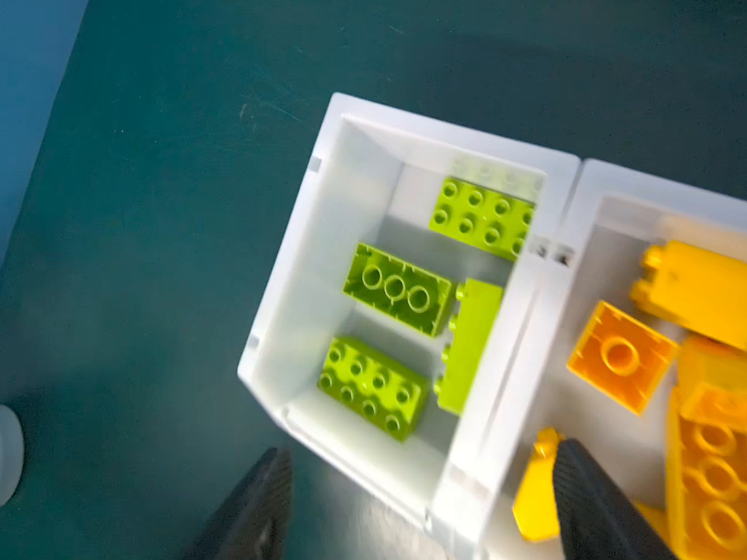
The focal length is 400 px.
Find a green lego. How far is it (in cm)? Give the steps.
Position in the image: (364, 378)
Edges: (326, 358), (419, 414)
Size in the image = √((419 - 326)² + (414 - 358)²) = 109 px
True size ≈ 6.3 cm
Distance from the camera = focal length · true size / size in the image = 400 · 6.3 / 109 = 23.1 cm
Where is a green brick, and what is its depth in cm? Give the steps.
Position in the image: (407, 292)
Edges: (388, 314), (410, 263)
Size in the image = √((410 - 388)² + (314 - 263)²) = 56 px
True size ≈ 3.0 cm
Distance from the camera = focal length · true size / size in the image = 400 · 3.0 / 56 = 21.4 cm
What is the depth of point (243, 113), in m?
0.32
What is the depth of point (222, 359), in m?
0.30
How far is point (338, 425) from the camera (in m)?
0.22
